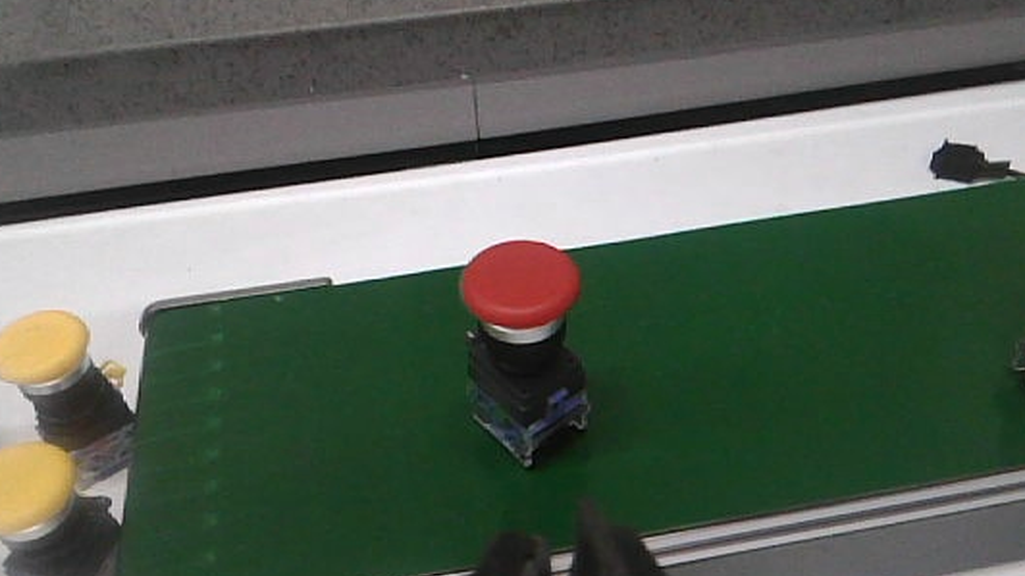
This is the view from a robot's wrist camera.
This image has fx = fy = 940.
How wide is the red button seen at (521, 284) where the fingers would close on it?

3.7 cm

What's the straight distance from the yellow button seen at (41, 349) over to the red button seen at (521, 284)?

21.3 cm

Depth reading at the yellow button seen at (41, 349)?

37.9 cm

From the camera, how far is the red button seen at (521, 284)?

29.3 cm

